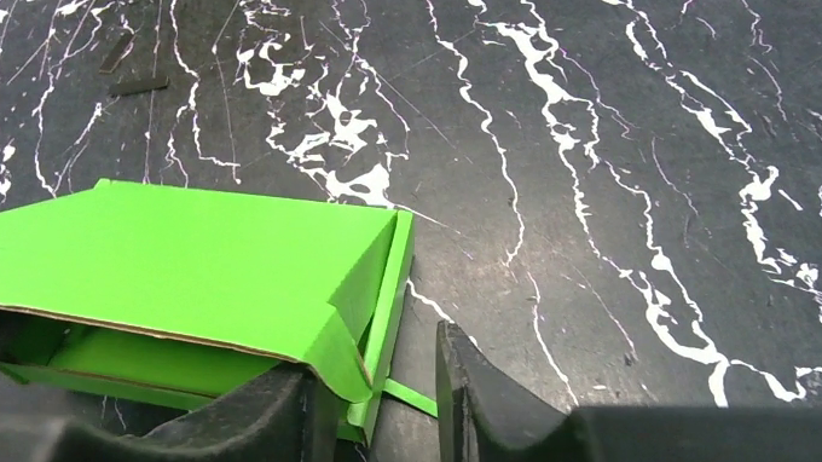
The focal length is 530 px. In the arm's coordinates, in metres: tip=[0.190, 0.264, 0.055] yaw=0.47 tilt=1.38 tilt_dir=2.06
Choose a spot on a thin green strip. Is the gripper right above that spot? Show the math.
Thin green strip: pixel (398, 390)
Spot straight below the gripper: (393, 352)
Gap right in the image ≈ -0.002 m
Gap up in the image ≈ -0.004 m
Image right, in the arm's axes = (cos(yaw), sin(yaw)) = (cos(0.47), sin(0.47)) = (0.892, 0.453)
Image up, in the arm's axes = (-sin(yaw), cos(yaw)) = (-0.453, 0.892)
Move = gap right × image right + gap up × image up = -0.002 × (0.892, 0.453) + (-0.004) × (-0.453, 0.892) = (0.000, -0.004) m
Target = tip + move = (0.190, 0.264) + (0.000, -0.004) = (0.190, 0.260) m
Distance to move = √(0.000² + (-0.004)²) = 0.004 m
Lined up (within 0.02 m)? 0.004 < 0.02, so yes
